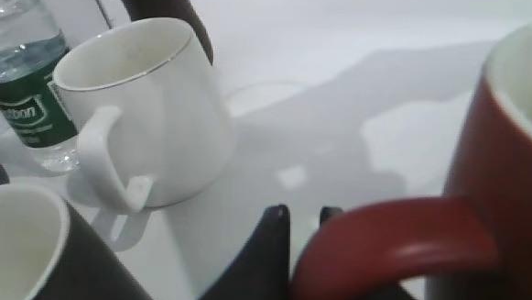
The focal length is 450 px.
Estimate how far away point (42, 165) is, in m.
0.324
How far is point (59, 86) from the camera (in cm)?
24.1
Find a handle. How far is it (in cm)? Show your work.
Pixel: (394, 238)
Edges: (292, 283), (479, 218)
Apparent size = √((479 - 292)² + (283 - 218)²) = 198 px
True size ≈ 3.2 cm
Depth = focal length × true size / apparent size = 450 × 3.2 / 198 = 7.3 cm
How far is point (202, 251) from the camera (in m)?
0.241
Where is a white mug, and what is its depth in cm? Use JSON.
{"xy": [147, 116], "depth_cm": 24.1}
